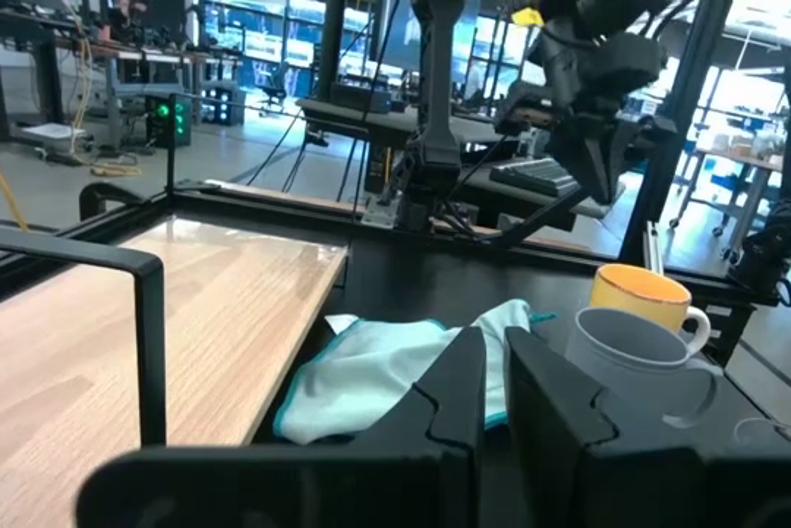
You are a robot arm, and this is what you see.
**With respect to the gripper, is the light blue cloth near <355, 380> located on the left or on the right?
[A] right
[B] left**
B

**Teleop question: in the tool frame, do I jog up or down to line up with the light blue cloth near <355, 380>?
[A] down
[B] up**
A

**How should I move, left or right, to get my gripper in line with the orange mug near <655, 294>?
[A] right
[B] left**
A

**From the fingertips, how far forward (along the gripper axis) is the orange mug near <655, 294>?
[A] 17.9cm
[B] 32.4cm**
B

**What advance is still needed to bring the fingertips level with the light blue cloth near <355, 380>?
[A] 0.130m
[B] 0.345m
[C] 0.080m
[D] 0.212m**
D

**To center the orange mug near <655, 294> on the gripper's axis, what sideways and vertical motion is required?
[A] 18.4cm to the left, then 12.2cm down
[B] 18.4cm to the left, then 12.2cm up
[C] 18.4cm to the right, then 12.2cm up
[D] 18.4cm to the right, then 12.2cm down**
D

